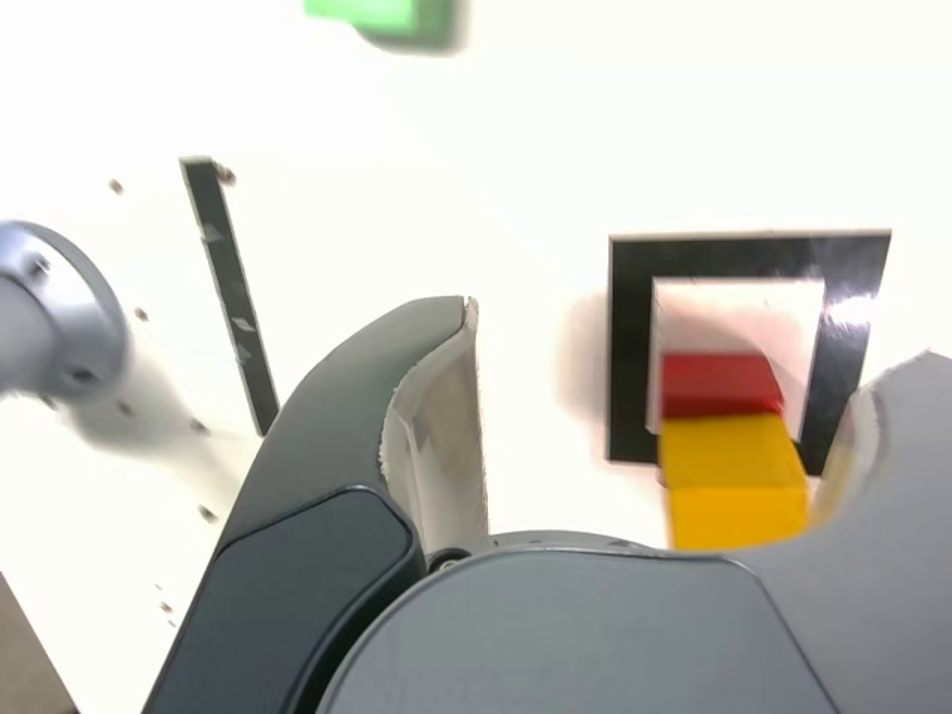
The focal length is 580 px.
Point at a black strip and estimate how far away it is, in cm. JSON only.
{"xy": [232, 313], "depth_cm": 29.3}
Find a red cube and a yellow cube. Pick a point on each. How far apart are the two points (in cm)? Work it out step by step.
Red cube: pixel (719, 381), depth ≈ 21.6 cm
Yellow cube: pixel (738, 478), depth ≈ 17.4 cm
Difference in the image plane ≈ 3.0 cm
Depth difference = 21.6 − 17.4 = 4.2 cm
Distance = √(difference in the image plane² + depth difference²) = √(3.0² + 4.2²) = 5.2 cm
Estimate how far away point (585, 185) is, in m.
0.223
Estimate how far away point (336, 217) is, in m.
0.256
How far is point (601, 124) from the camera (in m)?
0.213
